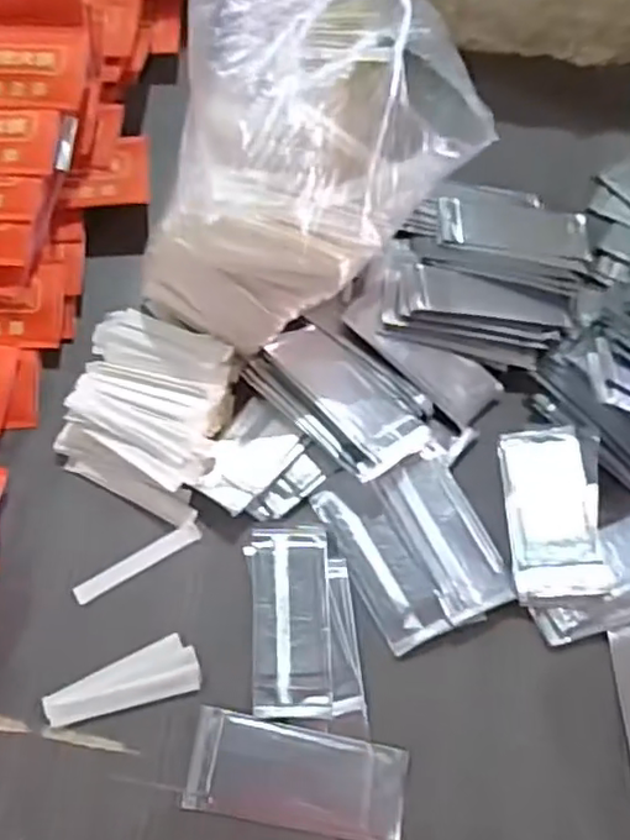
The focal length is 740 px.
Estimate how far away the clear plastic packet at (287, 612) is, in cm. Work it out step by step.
Opposite edges: (284, 528), (294, 720)
Actual size ≈ 12.3 cm
Size in the image = sqrt((294 - 284)^2 + (720 - 528)^2) = 192 px
Distance from the camera = focal length * actual size / size in the image = 740 * 12.3 / 192 = 47.4 cm
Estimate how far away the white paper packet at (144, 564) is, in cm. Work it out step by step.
Opposite edges: (74, 599), (200, 527)
Actual size ≈ 9.7 cm
Size in the image = sqrt((200 - 74)^2 + (599 - 527)^2) = 145 px
Distance from the camera = focal length * actual size / size in the image = 740 * 9.7 / 145 = 49.5 cm
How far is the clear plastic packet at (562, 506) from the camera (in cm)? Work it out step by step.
Opposite edges: (539, 428), (565, 603)
Actual size ≈ 11.8 cm
Size in the image = sqrt((565 - 539)^2 + (603 - 428)^2) = 177 px
Distance from the camera = focal length * actual size / size in the image = 740 * 11.8 / 177 = 49.3 cm
